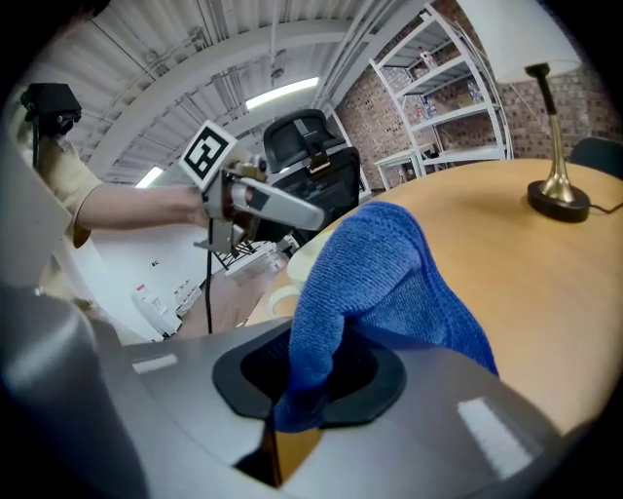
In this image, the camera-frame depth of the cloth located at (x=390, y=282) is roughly 7.5 cm.
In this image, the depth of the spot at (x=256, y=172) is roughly 17.8 cm.
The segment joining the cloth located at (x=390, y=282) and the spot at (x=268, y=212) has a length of 12.6 cm.
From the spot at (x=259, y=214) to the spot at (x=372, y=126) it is 340.3 cm.
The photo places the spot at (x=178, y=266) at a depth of 328.1 cm.
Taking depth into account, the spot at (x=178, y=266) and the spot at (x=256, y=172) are 488.1 cm apart.
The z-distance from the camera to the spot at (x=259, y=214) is 14.8 cm.
